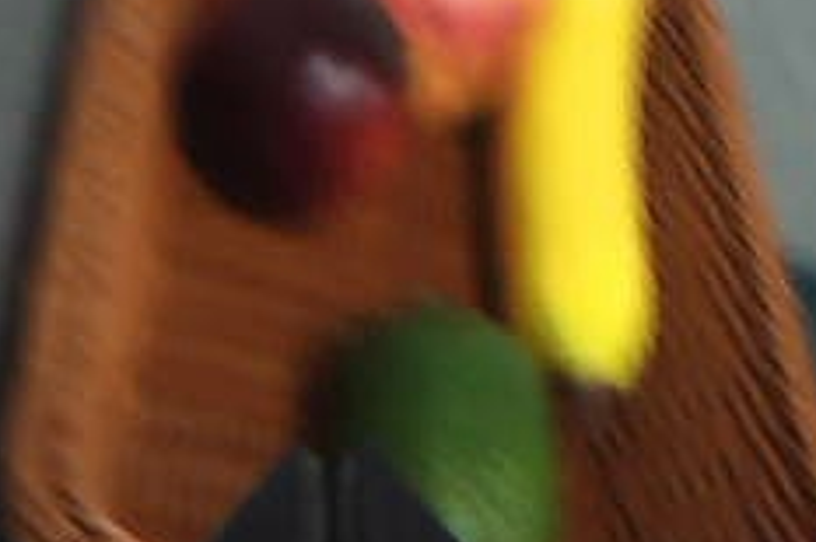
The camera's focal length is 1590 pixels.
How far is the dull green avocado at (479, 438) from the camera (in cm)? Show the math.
True span ≈ 5.8 cm
Edges: (355, 339), (560, 503)
Apparent span = sqrt((560 - 355)^2 + (503 - 339)^2) = 263 px
Distance from the camera = focal length * true span / apparent span = 1590 * 5.8 / 263 = 35.1 cm
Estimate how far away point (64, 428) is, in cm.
29.4
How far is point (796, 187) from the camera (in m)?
0.574
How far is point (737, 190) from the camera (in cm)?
44.4
